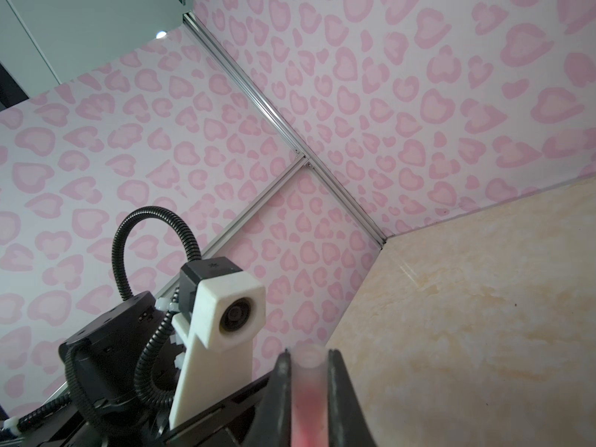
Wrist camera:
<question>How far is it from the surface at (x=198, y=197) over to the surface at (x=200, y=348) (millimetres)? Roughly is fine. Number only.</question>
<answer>652</answer>
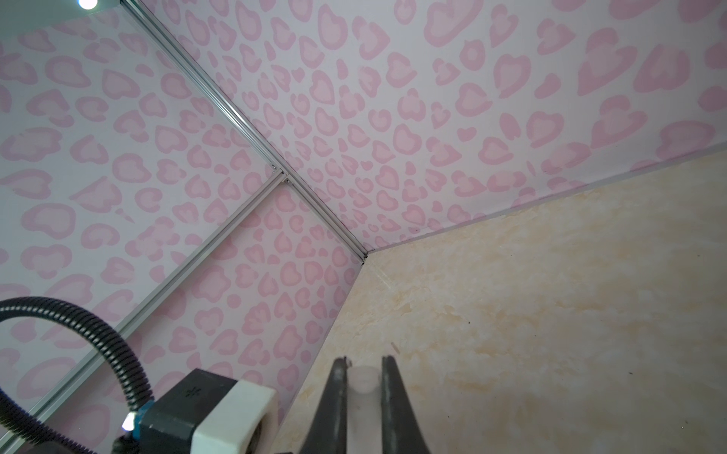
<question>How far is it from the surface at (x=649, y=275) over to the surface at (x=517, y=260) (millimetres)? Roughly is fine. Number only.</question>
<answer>163</answer>
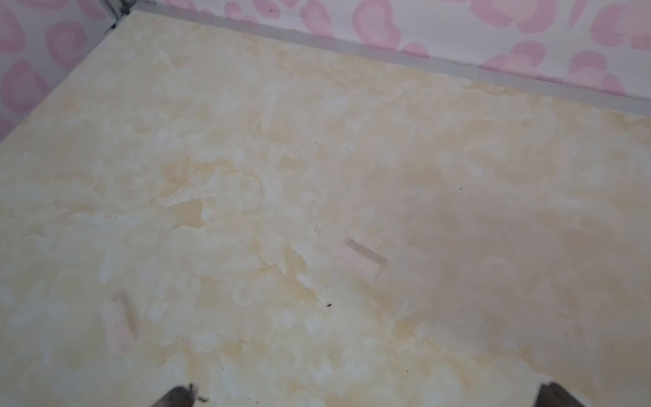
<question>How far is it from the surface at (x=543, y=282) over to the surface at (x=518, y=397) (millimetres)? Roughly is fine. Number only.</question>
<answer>77</answer>
